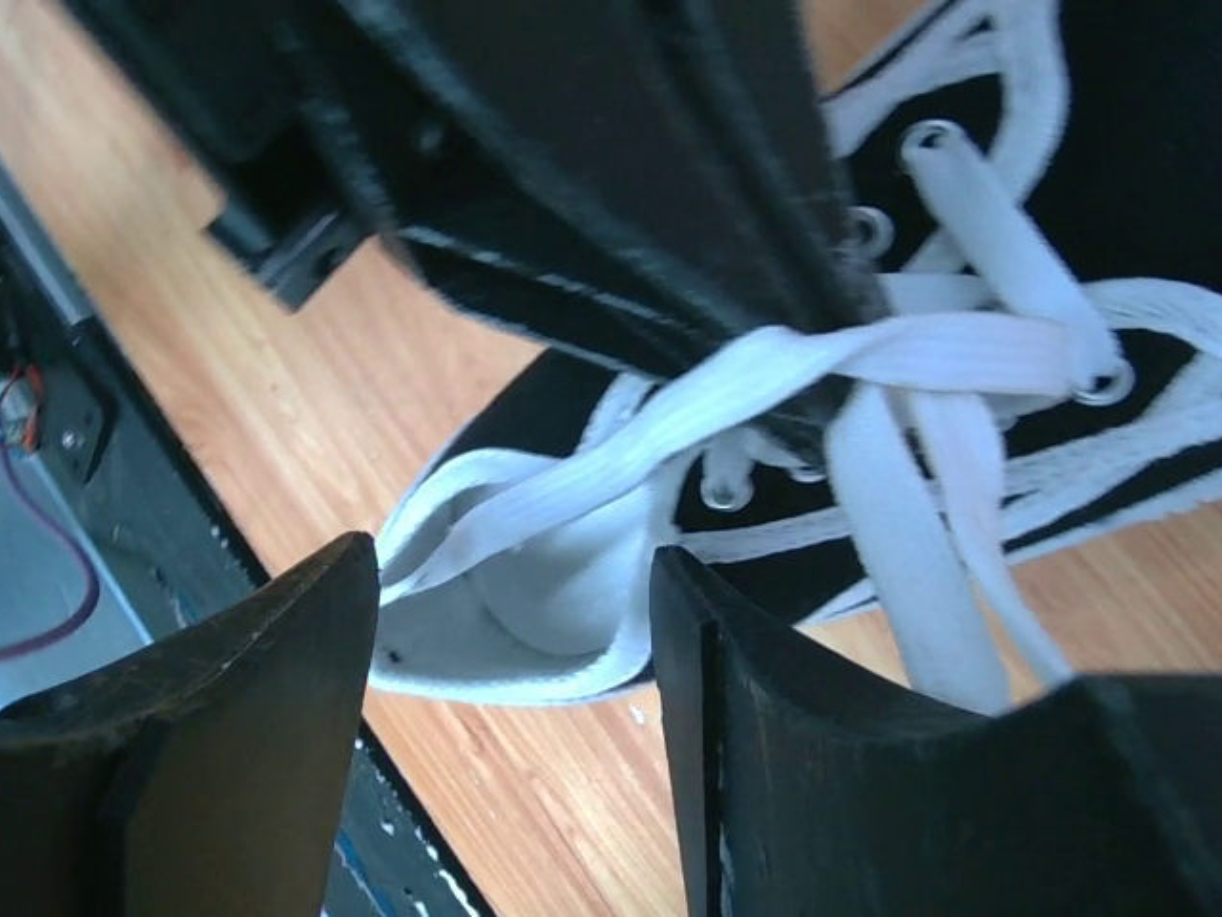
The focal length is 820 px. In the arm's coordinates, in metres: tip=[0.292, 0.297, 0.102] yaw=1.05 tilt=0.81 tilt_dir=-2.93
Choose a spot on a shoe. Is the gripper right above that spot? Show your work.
Shoe: at (1106, 161)
Where the gripper would land: (510, 552)
Offset right in the picture ≈ 0.079 m
Offset up in the picture ≈ 0.066 m
Picture right, in the arm's axes = (cos(yaw), sin(yaw)) = (cos(1.05), sin(1.05)) = (0.498, 0.867)
Picture up, in the arm's axes = (-sin(yaw), cos(yaw)) = (-0.867, 0.498)
Move = offset right × picture right + offset up × picture up = 0.079 × (0.498, 0.867) + 0.066 × (-0.867, 0.498) = (-0.018, 0.101) m
Goal = tip + move = (0.292, 0.297) + (-0.018, 0.101) = (0.274, 0.398) m
Length of the move = √((-0.018)² + 0.101²) = 0.103 m
Lined up (within 0.02 m)? 0.103 ≥ 0.02, so no
